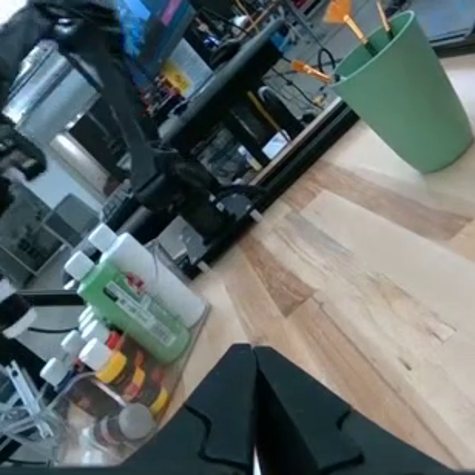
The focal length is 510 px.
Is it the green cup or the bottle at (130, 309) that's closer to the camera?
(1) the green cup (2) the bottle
(1) the green cup
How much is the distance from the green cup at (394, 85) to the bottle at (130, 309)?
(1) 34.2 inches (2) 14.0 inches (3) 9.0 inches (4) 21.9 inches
(2) 14.0 inches
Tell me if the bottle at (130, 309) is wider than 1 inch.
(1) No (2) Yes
(2) Yes
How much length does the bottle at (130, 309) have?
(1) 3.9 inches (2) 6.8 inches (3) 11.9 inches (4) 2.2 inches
(2) 6.8 inches
